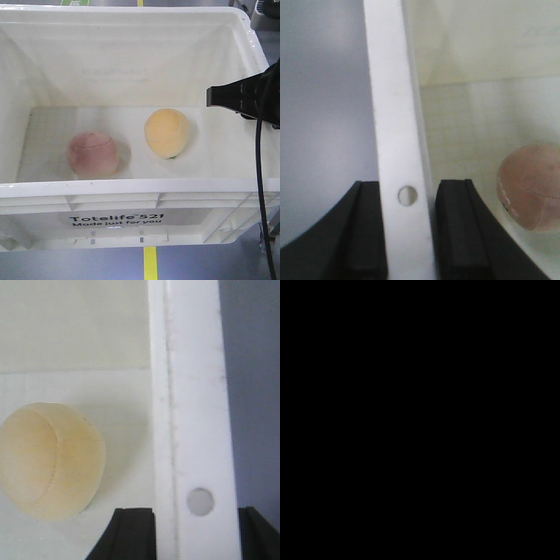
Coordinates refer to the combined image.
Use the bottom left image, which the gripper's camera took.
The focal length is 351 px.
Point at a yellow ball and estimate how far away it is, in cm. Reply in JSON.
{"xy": [49, 460], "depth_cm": 25.4}
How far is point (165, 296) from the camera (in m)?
0.10
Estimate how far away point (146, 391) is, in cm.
31.8
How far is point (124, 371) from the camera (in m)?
0.32
